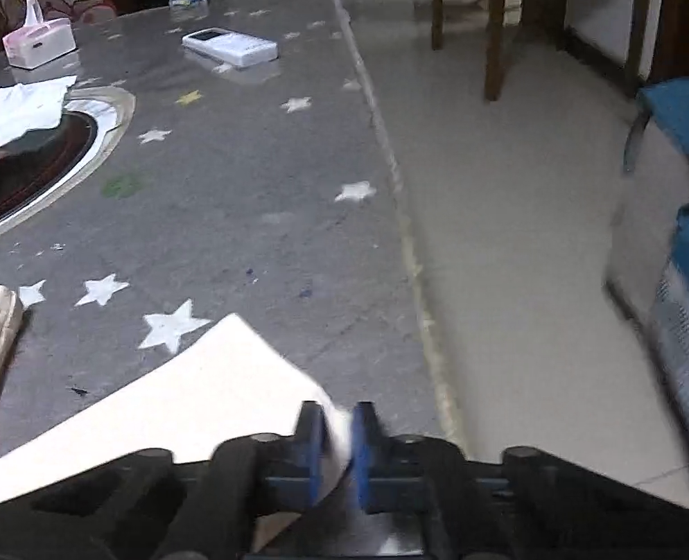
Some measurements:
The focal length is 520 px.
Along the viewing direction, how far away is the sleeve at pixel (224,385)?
16.8 cm

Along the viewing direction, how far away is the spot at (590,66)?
229.7 cm

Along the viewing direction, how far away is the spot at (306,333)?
21.1 cm

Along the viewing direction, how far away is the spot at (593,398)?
92.4 cm

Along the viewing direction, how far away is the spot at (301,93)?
40.6 cm

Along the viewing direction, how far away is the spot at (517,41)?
264.6 cm

